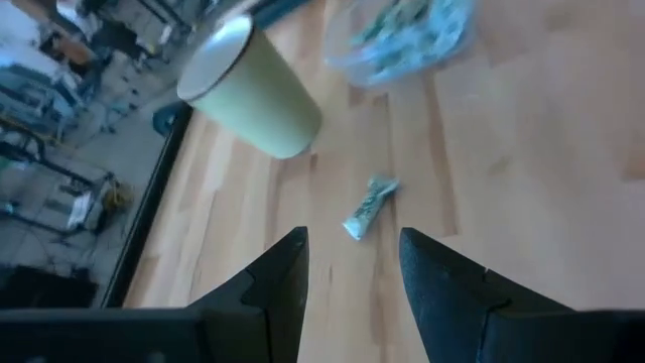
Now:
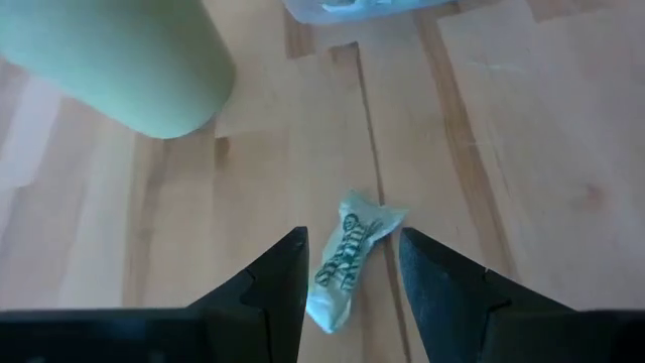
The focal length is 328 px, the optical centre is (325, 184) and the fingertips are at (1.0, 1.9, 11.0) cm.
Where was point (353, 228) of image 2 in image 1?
[373, 189]
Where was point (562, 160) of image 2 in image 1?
[490, 146]
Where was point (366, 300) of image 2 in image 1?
[379, 228]
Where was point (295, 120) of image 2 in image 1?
[351, 141]
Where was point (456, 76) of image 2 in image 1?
[439, 106]
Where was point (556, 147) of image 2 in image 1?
[488, 140]
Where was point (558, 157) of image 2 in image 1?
[488, 145]
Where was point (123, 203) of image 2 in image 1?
[264, 194]
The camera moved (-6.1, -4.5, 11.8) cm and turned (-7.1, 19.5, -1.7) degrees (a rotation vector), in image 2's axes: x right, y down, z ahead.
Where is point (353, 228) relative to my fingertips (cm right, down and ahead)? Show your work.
Match in image 1: (373, 189)
Lens distortion: small
With the camera's turn undone = (373, 189) rotated by (7.1, -19.5, 1.7) degrees = (260, 147)
Parallax in x = 260 − 353 = -93 px
Pixels from centre = 260 − 325 = -65 px
Depth = (focal length × move right − pixels from centre × move ahead) ÷ parallax = (328 × (-6.1) − (-65) × 11.8) ÷ (-93) = (-2000.8 − (-767)) ÷ (-93) = -1233.8 ÷ (-93) = 13.3 cm
Right of the camera = (x − centre x) × depth ÷ focal length = (353 − 325) × 13.3 ÷ 328 = 1.1 cm
Down from the camera = (y − centre y) × depth ÷ focal length = (228 − 184) × 13.3 ÷ 328 = 1.8 cm
Offset = (right, down, depth) − fingertips = (1.1, 1.8, 13.3) − (1.0, 1.9, 11.0) = (0.1, -0.1, 2.3) cm
Is that point where the fingertips would close? no
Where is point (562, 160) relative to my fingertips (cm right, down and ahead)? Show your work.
Match in image 1: (490, 146)
Lens distortion: small
With the camera's turn undone = (490, 146) rotated by (7.1, -19.5, 1.7) degrees = (370, 113)
Parallax in x = 370 − 562 = -192 px
Pixels from centre = 370 − 325 = 45 px
Depth = (focal length × move right − pixels from centre × move ahead) ÷ parallax = (328 × (-6.1) − 45 × 11.8) ÷ (-192) = (-2000.8 − 531) ÷ (-192) = -2531.8 ÷ (-192) = 13.2 cm
Right of the camera ≈ 9.7 cm
Down from the camera ≈ -1.0 cm
Offset = (right, down, depth) − fingertips = (9.7, -1.0, 13.2) − (1.0, 1.9, 11.0) = (8.7, -2.9, 2.2) cm
Is that point where the fingertips would close? no
